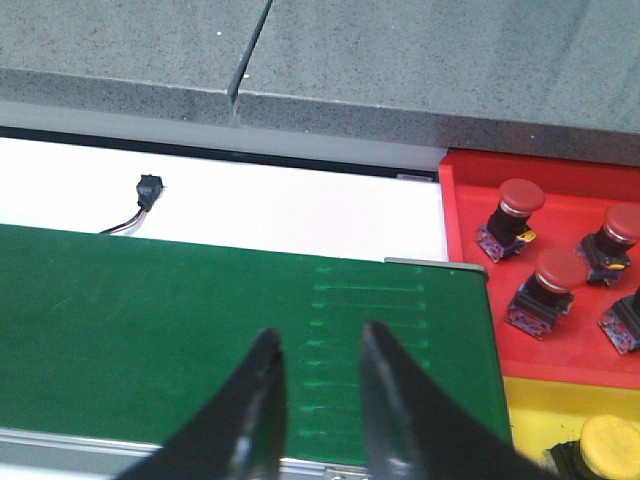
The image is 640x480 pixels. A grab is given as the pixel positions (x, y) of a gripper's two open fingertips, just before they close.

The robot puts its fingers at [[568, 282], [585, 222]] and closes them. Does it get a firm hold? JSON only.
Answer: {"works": false, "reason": "finger_hits_object"}

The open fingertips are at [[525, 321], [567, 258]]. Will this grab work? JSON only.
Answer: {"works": true}

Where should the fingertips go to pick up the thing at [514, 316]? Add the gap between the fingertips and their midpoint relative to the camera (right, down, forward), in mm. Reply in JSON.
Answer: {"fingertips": [[513, 267], [584, 309]], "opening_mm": 58, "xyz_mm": [181, 47, 389]}

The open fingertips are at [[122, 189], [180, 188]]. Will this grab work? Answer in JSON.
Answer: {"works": true}

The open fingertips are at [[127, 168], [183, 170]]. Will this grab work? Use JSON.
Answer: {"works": false, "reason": "misses"}

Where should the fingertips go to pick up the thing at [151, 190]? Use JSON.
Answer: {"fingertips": [[125, 191], [176, 190]]}

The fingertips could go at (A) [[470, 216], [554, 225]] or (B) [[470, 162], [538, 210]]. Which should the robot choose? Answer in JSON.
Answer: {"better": "A", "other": "slips"}

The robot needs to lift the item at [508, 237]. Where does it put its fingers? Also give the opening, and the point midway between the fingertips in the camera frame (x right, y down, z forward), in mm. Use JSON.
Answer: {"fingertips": [[479, 203], [544, 230]], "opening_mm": 59, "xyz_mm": [172, -10, 438]}

